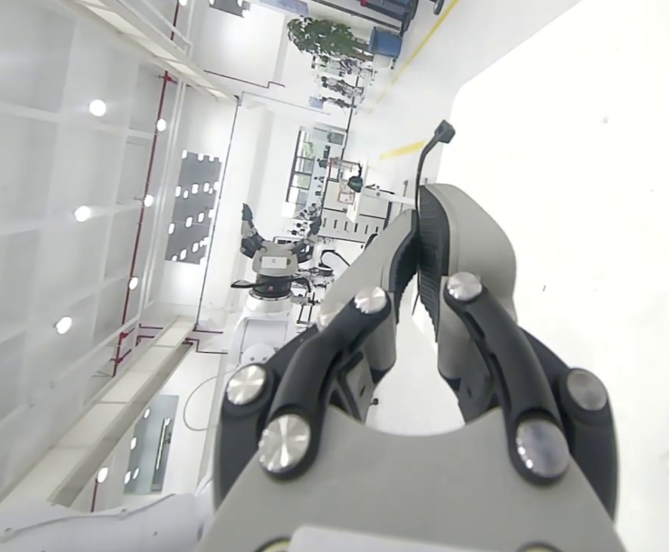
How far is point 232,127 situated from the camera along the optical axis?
279.96 inches

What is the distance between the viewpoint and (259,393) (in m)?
0.083

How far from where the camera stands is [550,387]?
67mm

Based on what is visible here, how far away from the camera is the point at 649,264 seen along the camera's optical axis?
0.238 m

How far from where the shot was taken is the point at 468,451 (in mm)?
63

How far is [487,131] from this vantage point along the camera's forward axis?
542 millimetres

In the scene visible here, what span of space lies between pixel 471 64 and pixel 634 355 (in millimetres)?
2676

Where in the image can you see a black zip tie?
[445,132]

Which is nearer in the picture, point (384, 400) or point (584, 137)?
point (584, 137)

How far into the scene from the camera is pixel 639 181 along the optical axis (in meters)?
0.243

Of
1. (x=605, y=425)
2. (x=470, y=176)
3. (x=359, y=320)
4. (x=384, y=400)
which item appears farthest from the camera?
(x=384, y=400)

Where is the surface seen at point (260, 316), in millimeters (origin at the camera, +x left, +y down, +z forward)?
(113, 59, 640)

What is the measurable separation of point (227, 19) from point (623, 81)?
8.207 metres

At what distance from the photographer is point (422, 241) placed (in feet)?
0.377

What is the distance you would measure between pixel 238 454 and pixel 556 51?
0.539 metres

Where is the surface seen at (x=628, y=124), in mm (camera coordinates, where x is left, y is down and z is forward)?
(-287, -145, 252)

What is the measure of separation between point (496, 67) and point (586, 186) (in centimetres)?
37.1

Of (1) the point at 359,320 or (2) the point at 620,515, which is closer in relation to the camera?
(1) the point at 359,320
